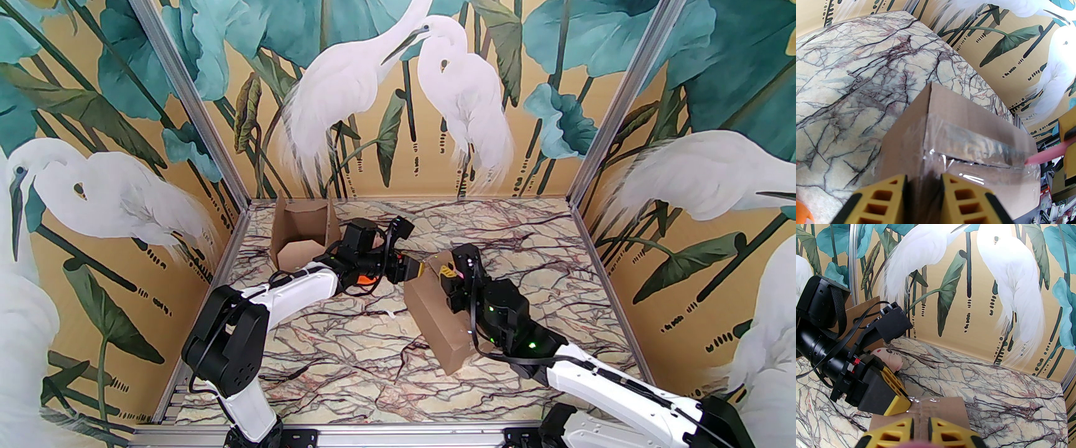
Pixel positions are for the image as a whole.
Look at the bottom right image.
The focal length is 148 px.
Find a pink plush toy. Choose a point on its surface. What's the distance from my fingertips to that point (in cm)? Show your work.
Where the fingertips would meet: at (925, 410), depth ≈ 9.0 cm
Pink plush toy: at (890, 356), depth ≈ 40.7 cm
Forward = object depth - fingertip depth = 40.7 - 9.0 = 31.7 cm
Right of the fingertips ≈ -9.2 cm
Down from the fingertips ≈ 0.5 cm
Distance = √(forward² + right² + down²) = √(31.7² + (-9.2)² + 0.5²) = 33.0 cm
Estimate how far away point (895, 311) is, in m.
0.180
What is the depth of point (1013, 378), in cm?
44.4
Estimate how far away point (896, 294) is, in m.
0.640
